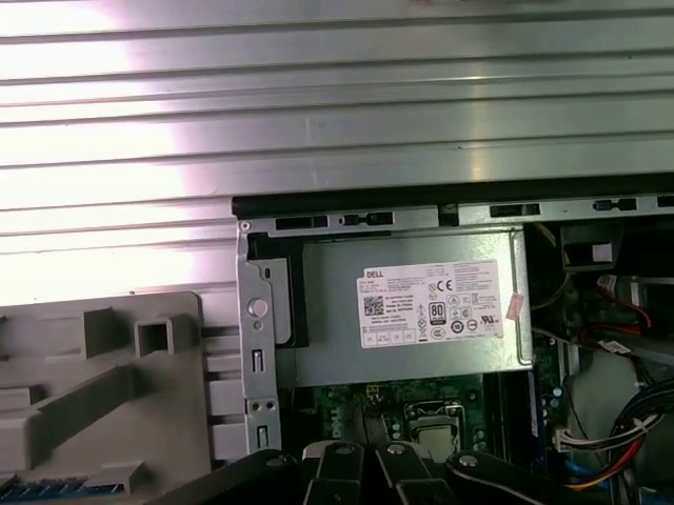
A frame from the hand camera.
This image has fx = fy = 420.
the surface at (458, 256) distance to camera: 0.23 m
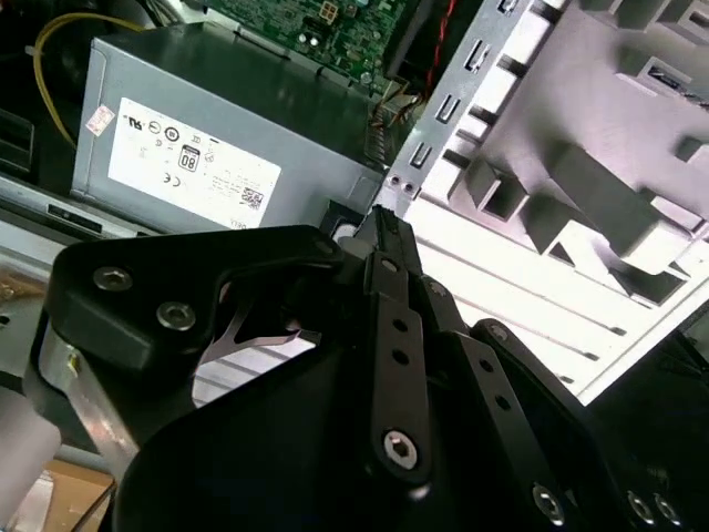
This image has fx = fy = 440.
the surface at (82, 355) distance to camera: 0.07 m
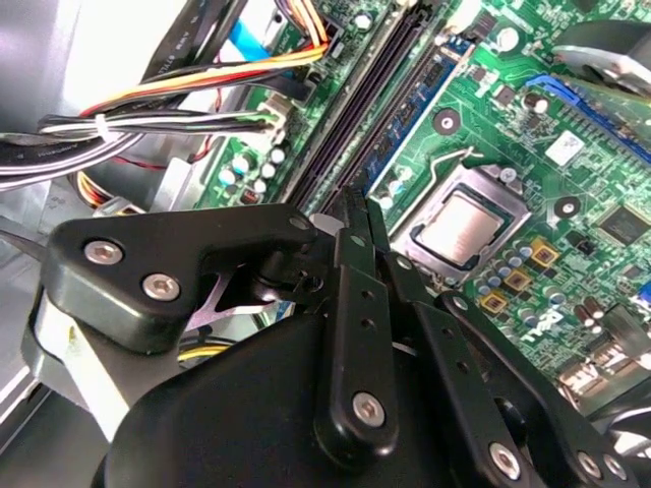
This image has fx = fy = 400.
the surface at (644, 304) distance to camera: 0.22 m
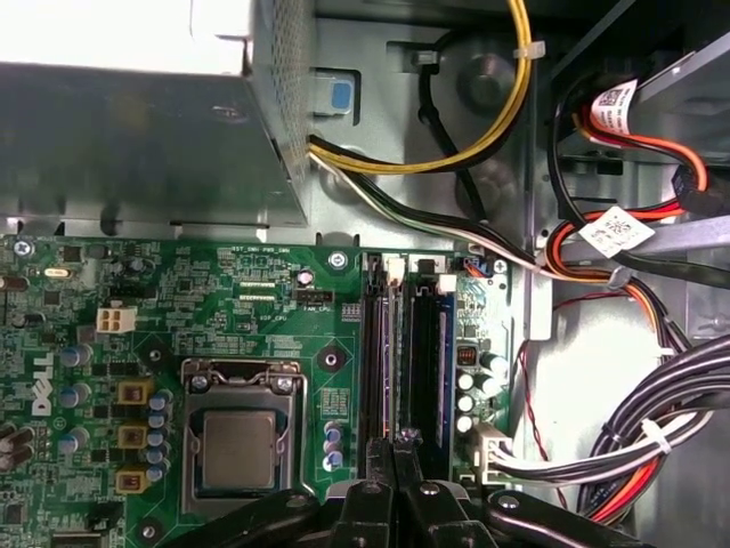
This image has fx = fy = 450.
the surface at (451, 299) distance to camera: 0.18 m
